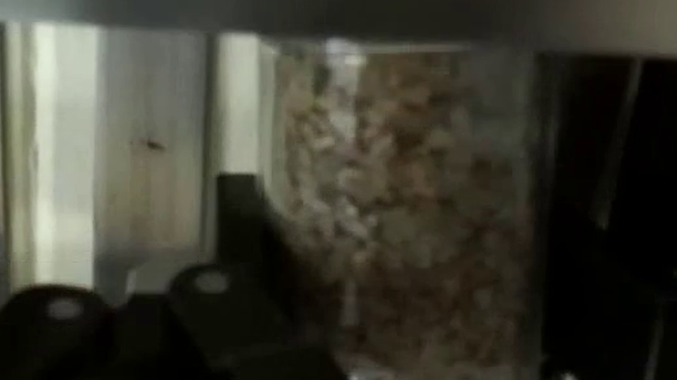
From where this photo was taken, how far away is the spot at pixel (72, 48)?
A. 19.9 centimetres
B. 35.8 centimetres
A
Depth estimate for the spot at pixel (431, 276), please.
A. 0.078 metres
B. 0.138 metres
B
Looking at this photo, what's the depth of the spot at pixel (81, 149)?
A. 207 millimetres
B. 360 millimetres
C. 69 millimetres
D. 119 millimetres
A
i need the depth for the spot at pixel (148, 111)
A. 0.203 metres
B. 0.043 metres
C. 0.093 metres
A
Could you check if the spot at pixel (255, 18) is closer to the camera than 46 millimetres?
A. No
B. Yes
A
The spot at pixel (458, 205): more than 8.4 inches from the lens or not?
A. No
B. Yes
A
